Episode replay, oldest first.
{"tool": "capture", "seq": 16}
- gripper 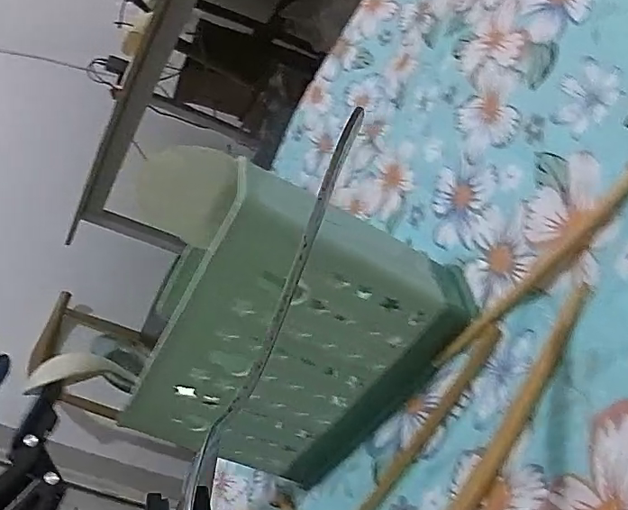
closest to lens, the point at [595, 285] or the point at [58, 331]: the point at [595, 285]
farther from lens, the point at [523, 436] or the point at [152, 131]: the point at [152, 131]
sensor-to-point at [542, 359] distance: 0.233 metres
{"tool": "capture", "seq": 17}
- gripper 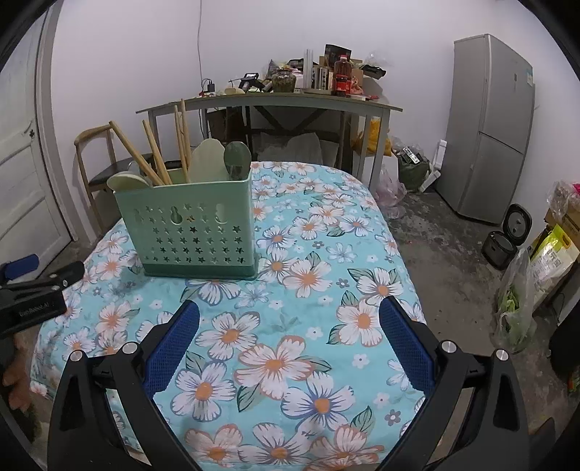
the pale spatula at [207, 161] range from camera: 0.235 metres
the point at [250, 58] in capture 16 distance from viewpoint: 1.843 metres
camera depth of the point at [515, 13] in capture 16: 0.335 metres
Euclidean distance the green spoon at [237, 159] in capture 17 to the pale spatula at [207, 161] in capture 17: 0.037 metres
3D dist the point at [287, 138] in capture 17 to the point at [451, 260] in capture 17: 1.317 metres
